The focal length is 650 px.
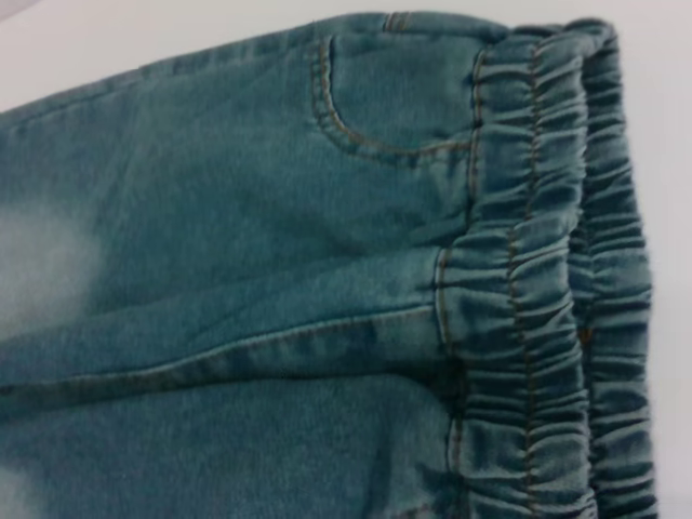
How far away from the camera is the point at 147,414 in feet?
0.902

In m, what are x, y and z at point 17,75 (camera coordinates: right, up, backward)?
(-0.228, 0.127, -0.450)

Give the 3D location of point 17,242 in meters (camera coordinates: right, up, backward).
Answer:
(-0.193, 0.011, -0.381)

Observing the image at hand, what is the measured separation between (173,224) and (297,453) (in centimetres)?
14.1

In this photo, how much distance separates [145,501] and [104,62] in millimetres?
276

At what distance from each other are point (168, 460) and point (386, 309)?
0.365 feet

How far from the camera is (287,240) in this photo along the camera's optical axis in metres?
0.294

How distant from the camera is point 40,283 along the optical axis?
0.361 metres

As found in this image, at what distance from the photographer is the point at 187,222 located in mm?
326

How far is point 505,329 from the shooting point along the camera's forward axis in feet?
0.724

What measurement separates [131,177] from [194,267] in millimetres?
76

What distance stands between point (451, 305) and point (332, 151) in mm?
107

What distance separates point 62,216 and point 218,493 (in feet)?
0.656

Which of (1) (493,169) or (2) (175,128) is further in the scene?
(2) (175,128)

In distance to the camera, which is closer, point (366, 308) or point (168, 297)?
point (366, 308)

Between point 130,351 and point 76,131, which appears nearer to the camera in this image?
point 130,351

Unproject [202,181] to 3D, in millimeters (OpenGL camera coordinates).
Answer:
(-75, 40, -329)

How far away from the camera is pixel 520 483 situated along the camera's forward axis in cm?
21.2

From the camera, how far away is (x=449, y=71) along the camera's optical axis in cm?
28.2

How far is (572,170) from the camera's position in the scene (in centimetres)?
23.7

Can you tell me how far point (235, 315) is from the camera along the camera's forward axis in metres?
0.267
